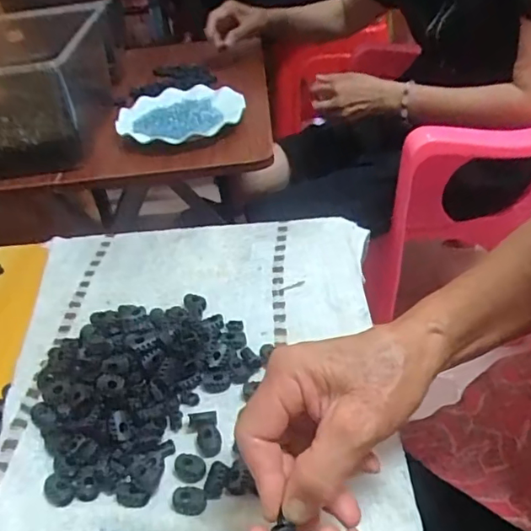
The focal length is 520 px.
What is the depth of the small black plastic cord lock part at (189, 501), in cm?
34.4
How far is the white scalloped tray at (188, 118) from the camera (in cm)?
76.2
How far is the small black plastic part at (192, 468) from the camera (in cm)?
36.4
